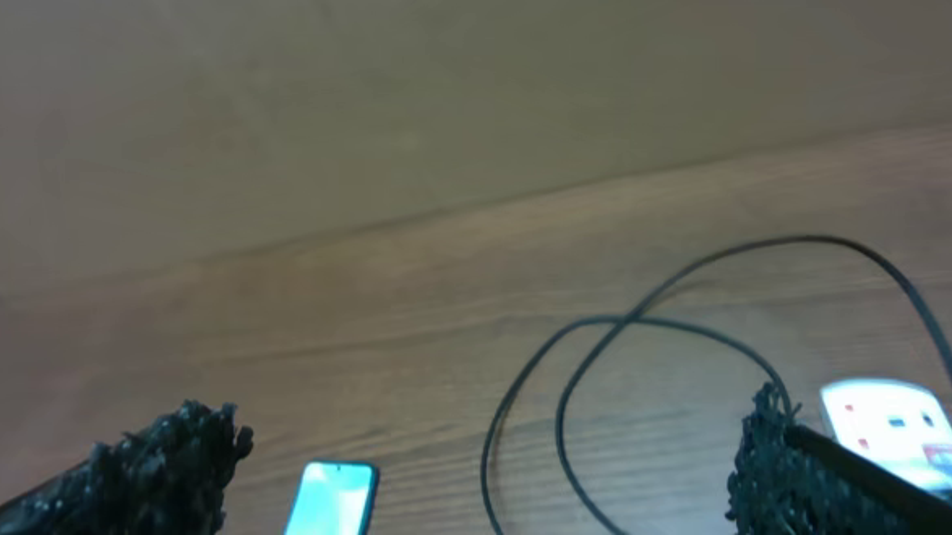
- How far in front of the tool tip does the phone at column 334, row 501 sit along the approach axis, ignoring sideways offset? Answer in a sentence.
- The fingertips would draw level with the phone at column 334, row 501 after a forward move of 23.9 centimeters.
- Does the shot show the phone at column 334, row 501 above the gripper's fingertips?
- No.
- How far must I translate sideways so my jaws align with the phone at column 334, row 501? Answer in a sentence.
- Lining my fingers up with the phone at column 334, row 501 takes a sideways move of 13.3 centimeters left.
